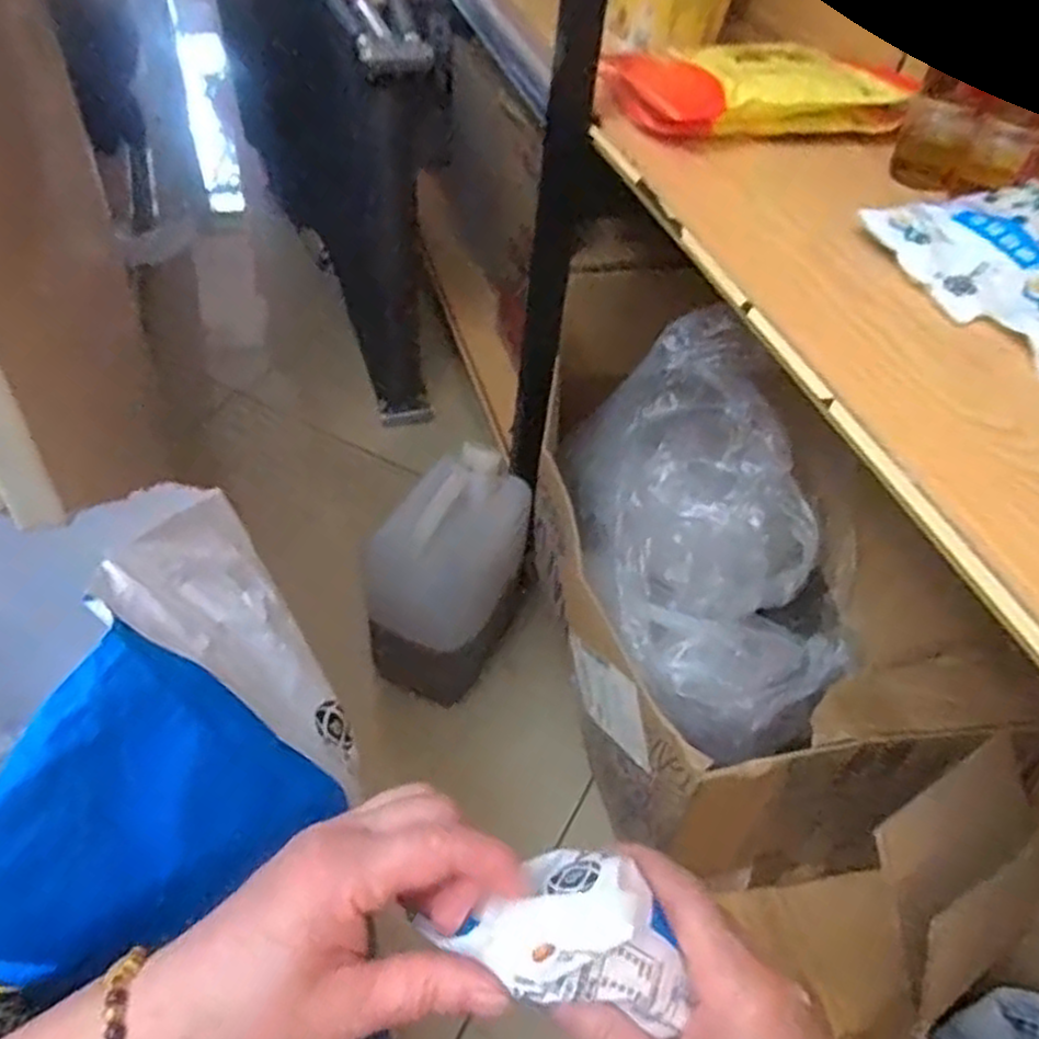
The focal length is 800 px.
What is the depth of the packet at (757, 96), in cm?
69.2
